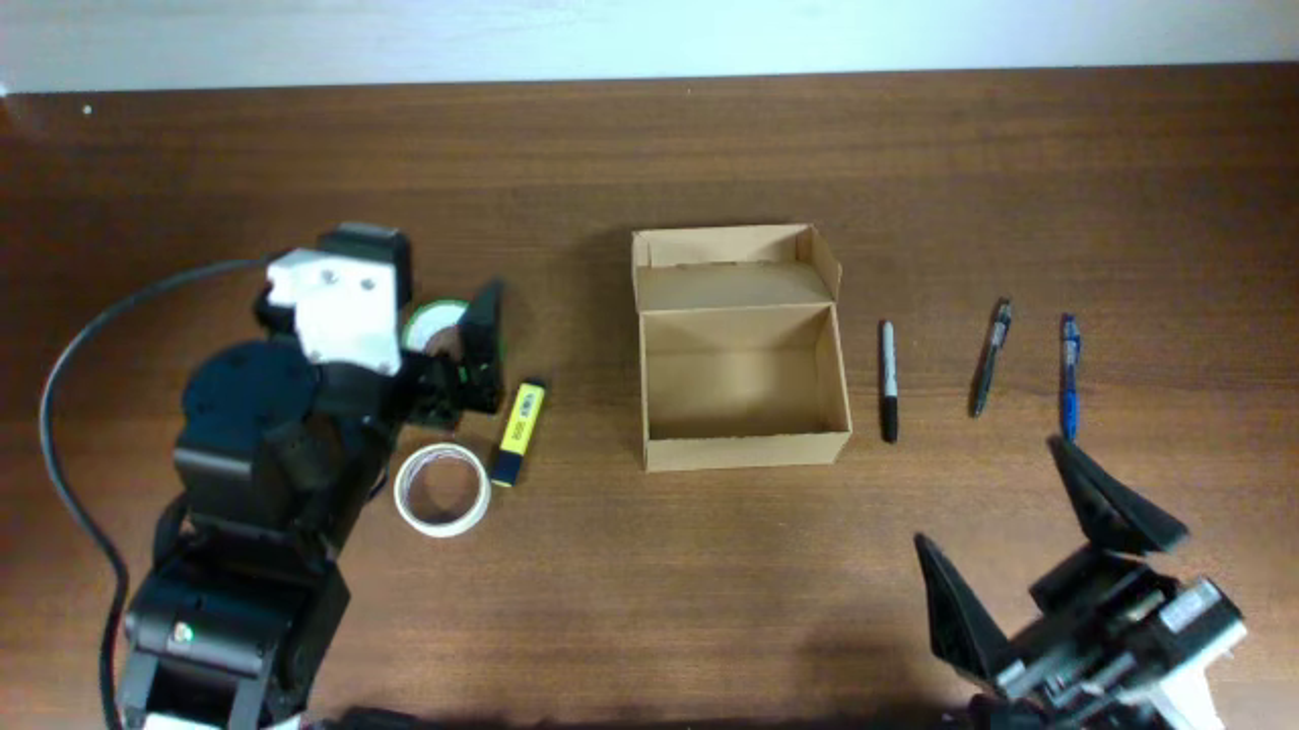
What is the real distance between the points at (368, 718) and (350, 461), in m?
0.316
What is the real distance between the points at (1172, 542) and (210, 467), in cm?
48.0
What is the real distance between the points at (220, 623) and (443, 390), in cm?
16.9
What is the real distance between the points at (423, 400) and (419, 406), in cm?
0.8
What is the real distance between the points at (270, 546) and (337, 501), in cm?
4.5
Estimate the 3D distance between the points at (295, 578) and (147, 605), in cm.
6.6
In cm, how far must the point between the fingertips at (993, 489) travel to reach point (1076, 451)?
5.1
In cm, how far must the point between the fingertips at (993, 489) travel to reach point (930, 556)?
5.4
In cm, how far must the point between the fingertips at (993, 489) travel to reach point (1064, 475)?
5.4
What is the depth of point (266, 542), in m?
0.434
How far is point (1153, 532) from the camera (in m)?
0.498
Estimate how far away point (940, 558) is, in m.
0.497
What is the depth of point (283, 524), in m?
0.426
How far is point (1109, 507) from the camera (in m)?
0.547
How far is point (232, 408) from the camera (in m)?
0.407
